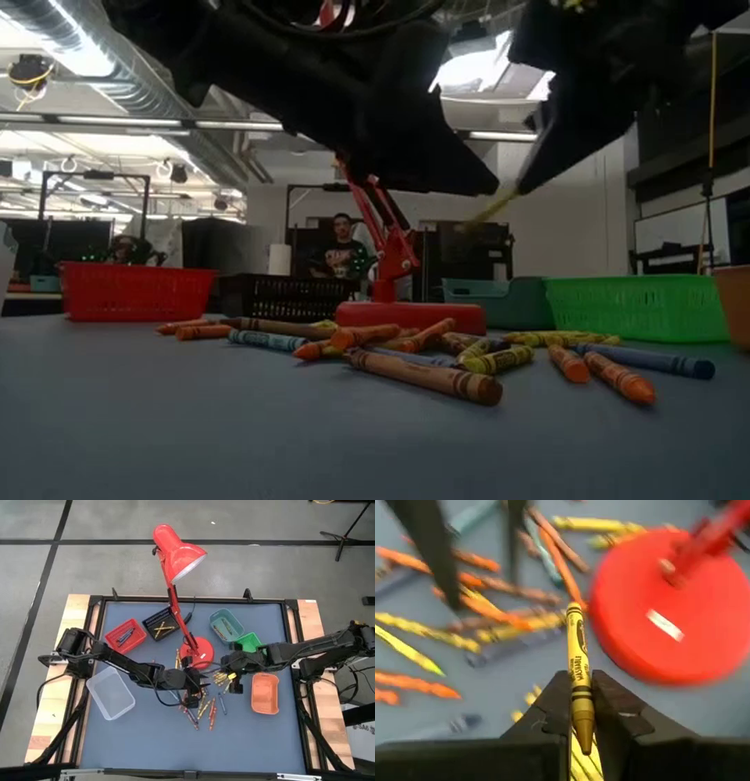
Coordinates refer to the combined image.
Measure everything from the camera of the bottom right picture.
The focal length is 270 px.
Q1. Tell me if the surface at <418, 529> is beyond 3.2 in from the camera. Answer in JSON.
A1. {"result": true}

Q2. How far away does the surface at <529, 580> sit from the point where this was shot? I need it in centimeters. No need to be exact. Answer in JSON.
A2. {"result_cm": 25}

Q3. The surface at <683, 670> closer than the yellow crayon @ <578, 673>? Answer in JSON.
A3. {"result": false}

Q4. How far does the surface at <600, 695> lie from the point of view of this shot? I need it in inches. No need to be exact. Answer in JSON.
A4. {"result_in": 3}

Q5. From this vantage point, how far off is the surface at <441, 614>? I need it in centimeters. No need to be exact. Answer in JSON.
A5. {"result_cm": 23}

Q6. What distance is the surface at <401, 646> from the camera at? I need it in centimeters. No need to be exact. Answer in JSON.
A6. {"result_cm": 21}

